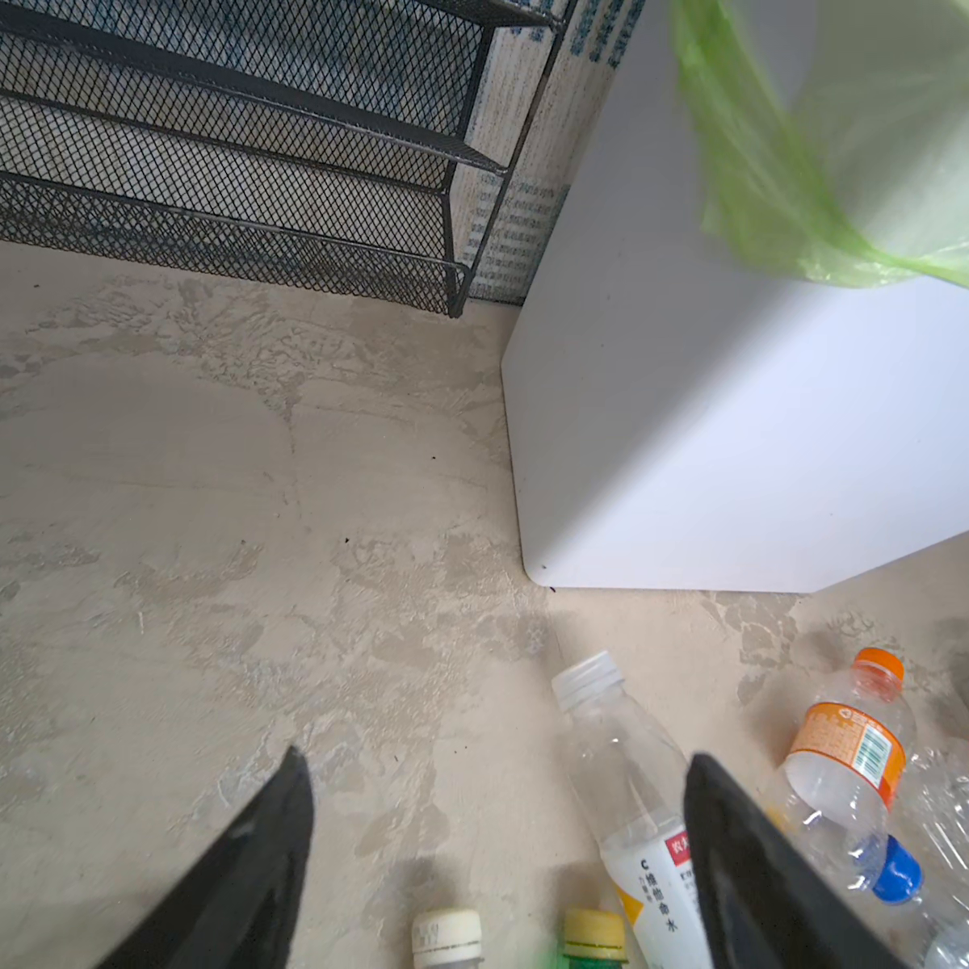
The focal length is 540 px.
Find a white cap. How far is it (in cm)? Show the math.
Pixel: (589, 677)
Edges: (555, 695), (615, 665)
Size in the image = sqrt((615 - 555)^2 + (695 - 665)^2) = 67 px
Actual size: about 3.9 cm
Distance from the camera = focal length * actual size / size in the image = 540 * 3.9 / 67 = 31.4 cm
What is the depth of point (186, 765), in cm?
26.9
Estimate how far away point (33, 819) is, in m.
0.243
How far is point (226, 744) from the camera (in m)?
0.278
